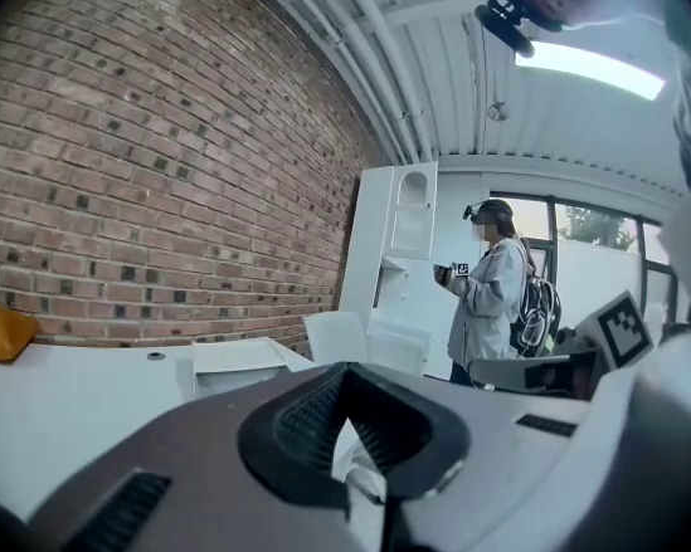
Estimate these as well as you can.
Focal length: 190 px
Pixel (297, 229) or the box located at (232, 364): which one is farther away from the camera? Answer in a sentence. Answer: Pixel (297, 229) is more distant.
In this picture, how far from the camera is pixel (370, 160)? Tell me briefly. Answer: Close to 154.7 cm.
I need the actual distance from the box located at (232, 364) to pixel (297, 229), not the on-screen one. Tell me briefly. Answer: approx 72.5 cm
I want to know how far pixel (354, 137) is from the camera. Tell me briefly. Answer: About 128.4 cm from the camera.
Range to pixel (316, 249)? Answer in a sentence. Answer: The camera is 111.6 cm from pixel (316, 249).
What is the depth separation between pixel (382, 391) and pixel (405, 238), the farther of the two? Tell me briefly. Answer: About 105.3 cm further away.
